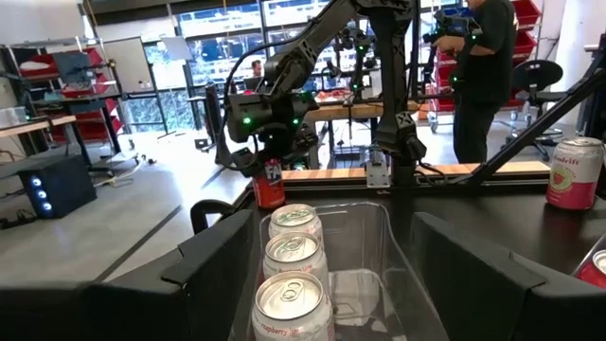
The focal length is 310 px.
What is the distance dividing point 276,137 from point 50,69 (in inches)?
167.25

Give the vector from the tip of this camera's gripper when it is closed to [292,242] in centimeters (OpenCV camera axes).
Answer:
(-2.5, 5.4, 21.5)

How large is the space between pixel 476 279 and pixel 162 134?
5270 mm

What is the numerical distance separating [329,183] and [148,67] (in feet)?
15.421

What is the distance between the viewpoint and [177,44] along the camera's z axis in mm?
4431

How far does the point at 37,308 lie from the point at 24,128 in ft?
11.247

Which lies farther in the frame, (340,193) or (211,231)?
(340,193)

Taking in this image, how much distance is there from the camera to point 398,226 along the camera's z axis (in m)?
0.571

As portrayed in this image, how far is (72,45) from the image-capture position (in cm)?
387.1

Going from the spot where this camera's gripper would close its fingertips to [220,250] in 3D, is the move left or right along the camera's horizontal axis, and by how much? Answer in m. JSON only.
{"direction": "left", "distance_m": 0.031}

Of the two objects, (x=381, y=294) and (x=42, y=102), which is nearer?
(x=381, y=294)

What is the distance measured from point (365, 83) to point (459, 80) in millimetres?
611

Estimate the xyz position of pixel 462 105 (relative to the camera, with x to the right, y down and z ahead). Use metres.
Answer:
(1.028, -0.446, 2.004)

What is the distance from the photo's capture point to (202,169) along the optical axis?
3.719 m

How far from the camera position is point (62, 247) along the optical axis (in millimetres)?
2295

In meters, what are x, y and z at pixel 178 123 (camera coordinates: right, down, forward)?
(-1.995, -0.780, 4.783)

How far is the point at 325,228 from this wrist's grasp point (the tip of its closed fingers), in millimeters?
338

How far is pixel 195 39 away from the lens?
4447 millimetres

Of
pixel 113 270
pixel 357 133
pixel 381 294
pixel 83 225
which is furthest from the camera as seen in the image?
pixel 357 133

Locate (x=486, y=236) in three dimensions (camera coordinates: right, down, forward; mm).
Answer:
(304, 106, 513)

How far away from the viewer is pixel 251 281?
47.2 centimetres

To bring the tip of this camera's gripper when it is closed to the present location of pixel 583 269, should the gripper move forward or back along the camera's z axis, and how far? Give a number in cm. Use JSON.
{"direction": "forward", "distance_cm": 15.2}

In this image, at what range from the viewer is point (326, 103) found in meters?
2.142

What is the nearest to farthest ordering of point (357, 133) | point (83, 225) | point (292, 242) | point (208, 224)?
point (292, 242)
point (208, 224)
point (83, 225)
point (357, 133)

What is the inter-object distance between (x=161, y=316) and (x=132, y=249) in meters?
2.498

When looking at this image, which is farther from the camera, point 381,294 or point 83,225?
point 83,225

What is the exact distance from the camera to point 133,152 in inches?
162.96
